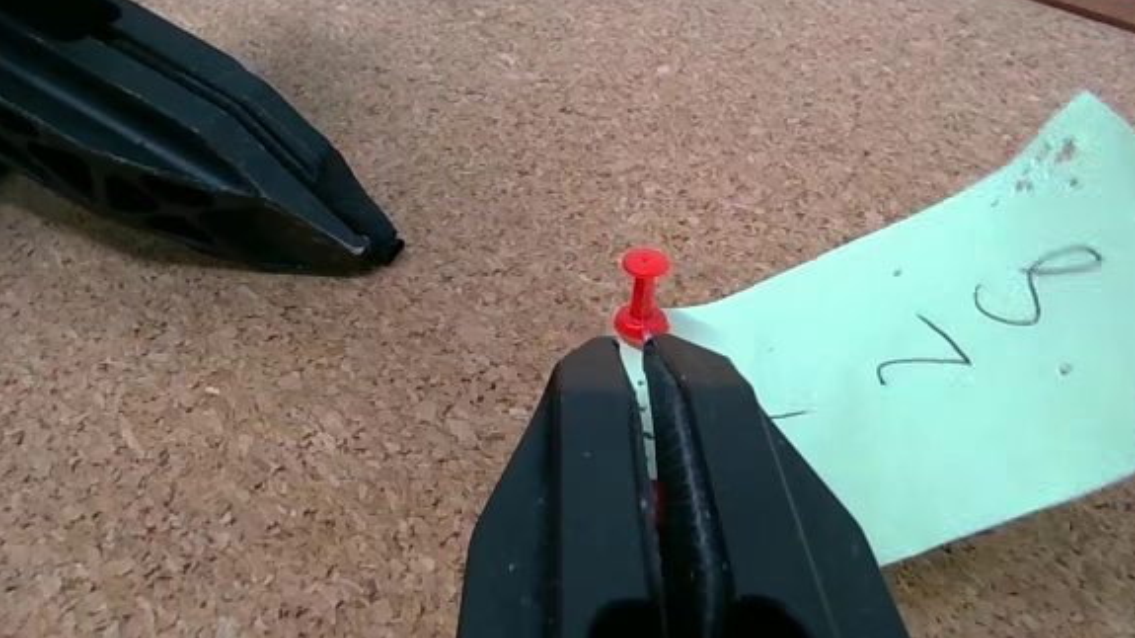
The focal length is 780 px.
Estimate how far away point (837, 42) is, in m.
0.184
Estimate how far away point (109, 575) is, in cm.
9.3
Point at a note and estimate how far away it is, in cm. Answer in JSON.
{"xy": [980, 362], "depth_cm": 9.1}
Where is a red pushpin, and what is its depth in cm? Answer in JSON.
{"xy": [640, 320], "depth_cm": 11.7}
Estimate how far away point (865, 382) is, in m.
0.101
